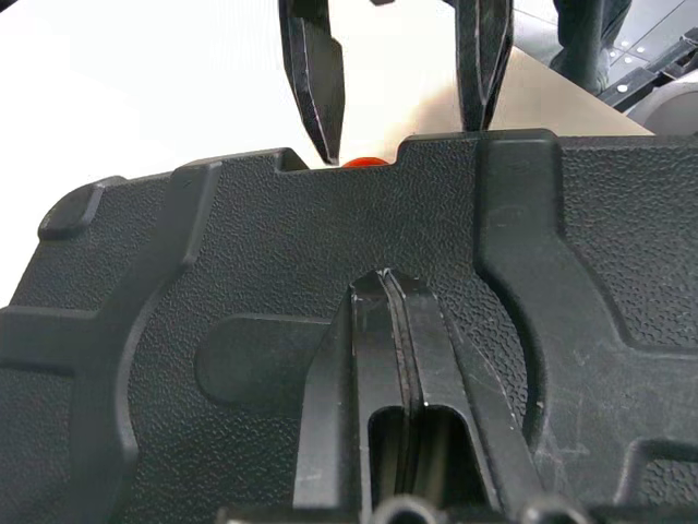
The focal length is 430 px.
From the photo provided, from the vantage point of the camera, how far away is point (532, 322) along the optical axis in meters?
0.105

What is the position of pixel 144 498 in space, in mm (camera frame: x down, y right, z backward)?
(69, -59, -125)

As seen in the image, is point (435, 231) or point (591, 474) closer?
point (591, 474)

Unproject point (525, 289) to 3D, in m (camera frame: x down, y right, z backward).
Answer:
(0.007, 0.045, -0.109)

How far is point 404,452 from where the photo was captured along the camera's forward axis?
6.3 centimetres

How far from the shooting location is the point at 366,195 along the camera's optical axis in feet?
0.451

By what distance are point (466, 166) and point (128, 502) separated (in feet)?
0.464

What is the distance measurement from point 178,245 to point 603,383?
0.459ft

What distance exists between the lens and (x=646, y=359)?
9.5cm

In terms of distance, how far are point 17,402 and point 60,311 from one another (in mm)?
35

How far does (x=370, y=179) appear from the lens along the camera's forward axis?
13.9 cm

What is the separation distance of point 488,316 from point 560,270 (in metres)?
0.021

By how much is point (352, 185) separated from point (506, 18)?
0.221 ft

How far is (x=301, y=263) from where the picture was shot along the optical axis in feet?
0.451

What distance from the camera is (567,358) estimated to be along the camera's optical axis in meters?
0.099

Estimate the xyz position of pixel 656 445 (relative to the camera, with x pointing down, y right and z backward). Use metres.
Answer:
(0.038, 0.064, -0.088)

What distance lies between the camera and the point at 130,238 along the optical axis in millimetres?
172

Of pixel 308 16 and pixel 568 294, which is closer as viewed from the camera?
pixel 568 294

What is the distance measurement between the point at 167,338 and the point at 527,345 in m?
0.113

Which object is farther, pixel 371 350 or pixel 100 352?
pixel 100 352

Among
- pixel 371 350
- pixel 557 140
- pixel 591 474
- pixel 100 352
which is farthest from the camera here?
pixel 100 352

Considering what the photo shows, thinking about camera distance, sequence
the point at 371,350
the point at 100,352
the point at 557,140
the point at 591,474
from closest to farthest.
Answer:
the point at 371,350, the point at 591,474, the point at 557,140, the point at 100,352

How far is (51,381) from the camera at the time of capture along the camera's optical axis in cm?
15.6
